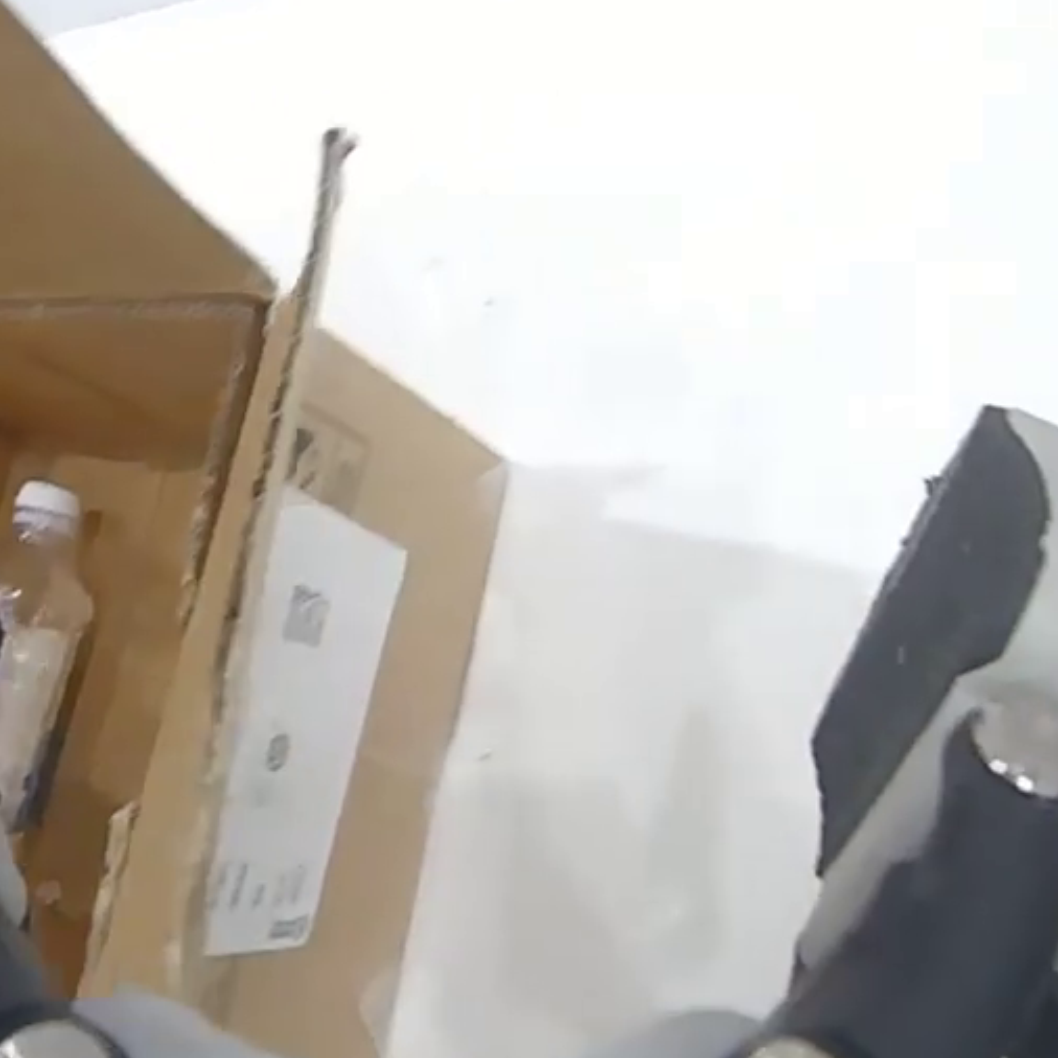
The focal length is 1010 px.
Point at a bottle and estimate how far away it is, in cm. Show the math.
Pixel: (38, 588)
Endpoints: (38, 804), (43, 482)
Apparent size = √((43 − 38)² + (804 − 482)²) = 322 px
Real size ≈ 14.7 cm
Distance = focal length × real size ÷ apparent size = 1010 × 14.7 ÷ 322 = 46.1 cm
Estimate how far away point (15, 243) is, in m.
0.30
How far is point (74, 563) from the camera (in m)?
0.48
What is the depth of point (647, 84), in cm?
44.2
